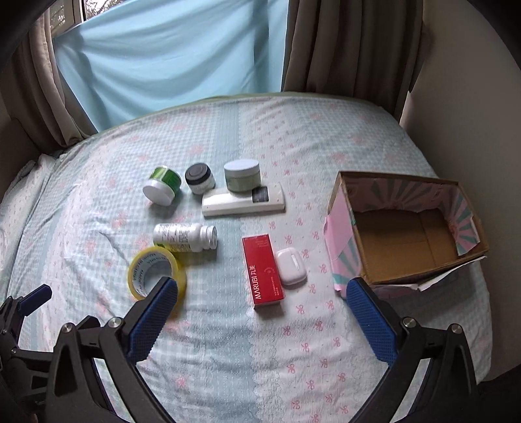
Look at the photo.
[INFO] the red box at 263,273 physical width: 4.1 cm.
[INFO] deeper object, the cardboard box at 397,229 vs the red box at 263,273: The cardboard box.
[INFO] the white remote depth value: 36.4 cm.
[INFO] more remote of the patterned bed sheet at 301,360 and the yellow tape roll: The yellow tape roll.
